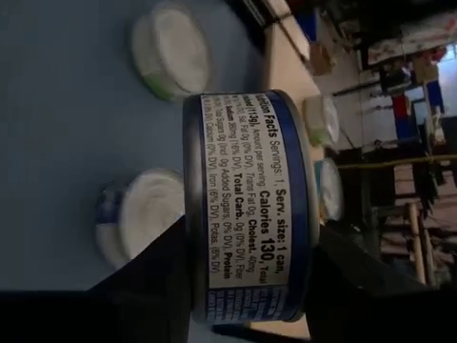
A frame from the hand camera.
> Planning a pinch grasp on the blue-labelled tin: how wide is it, in cm? No need to be exact. Spell it out.
Three centimetres
> Compute the real length of the blue-labelled tin. (in cm) No need to be exact. Spell it out.
Seven centimetres
> Is the blue mat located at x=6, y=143 or the blue-labelled tin the nearer one?
The blue-labelled tin
